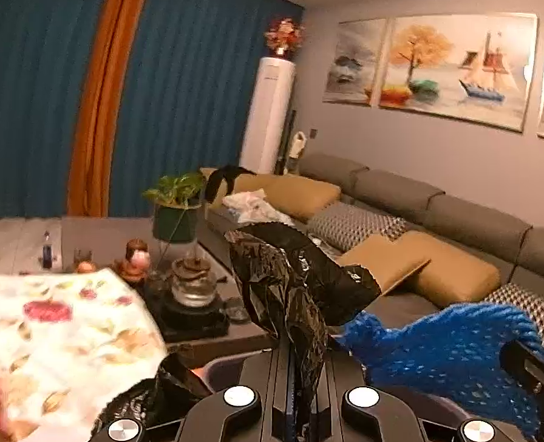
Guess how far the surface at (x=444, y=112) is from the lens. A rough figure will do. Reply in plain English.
Maybe 221 cm.
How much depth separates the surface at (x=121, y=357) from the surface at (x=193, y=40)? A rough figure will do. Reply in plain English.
Estimated 263 cm.
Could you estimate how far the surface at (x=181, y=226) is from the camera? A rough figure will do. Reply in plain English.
Looks like 141 cm.
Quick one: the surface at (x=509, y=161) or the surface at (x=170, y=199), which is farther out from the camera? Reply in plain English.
The surface at (x=509, y=161), it's more distant.
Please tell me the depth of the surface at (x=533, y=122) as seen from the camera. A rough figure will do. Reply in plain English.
It's about 169 cm away.
